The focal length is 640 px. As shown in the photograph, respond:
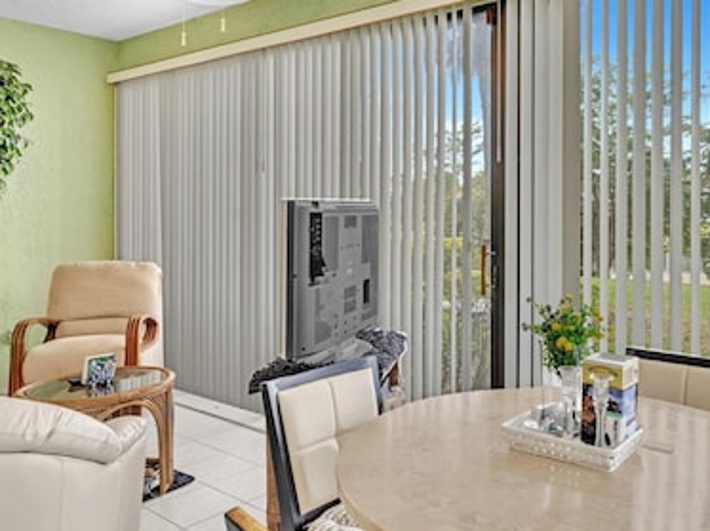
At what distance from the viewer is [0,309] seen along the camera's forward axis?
5206mm

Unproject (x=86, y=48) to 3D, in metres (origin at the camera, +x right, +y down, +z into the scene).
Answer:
(-2.12, -1.76, 5.43)

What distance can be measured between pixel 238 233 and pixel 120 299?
2.78ft

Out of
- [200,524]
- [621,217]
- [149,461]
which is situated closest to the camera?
[621,217]

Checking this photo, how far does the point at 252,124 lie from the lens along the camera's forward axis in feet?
14.4

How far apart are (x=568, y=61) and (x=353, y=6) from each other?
1458mm

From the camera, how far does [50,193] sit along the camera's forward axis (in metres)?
5.37

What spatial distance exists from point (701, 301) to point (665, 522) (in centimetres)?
142

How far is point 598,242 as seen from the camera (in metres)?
2.65

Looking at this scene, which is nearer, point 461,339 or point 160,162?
point 461,339

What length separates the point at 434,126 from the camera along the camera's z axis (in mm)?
3287

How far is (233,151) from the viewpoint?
4.54 metres

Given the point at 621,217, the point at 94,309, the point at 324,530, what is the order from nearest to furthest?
1. the point at 324,530
2. the point at 621,217
3. the point at 94,309

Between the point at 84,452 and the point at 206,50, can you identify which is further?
the point at 206,50

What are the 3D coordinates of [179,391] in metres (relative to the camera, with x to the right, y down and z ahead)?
(-1.27, 0.92, 5.16)

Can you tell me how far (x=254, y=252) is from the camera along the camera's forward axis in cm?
440

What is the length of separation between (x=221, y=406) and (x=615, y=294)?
3.02 m

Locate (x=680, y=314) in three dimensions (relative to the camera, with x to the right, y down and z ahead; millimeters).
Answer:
(1284, 198, 2401)

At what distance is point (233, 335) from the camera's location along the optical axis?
181 inches

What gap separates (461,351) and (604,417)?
1768 mm

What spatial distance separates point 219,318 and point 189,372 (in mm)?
583

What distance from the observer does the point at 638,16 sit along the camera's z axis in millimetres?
2423
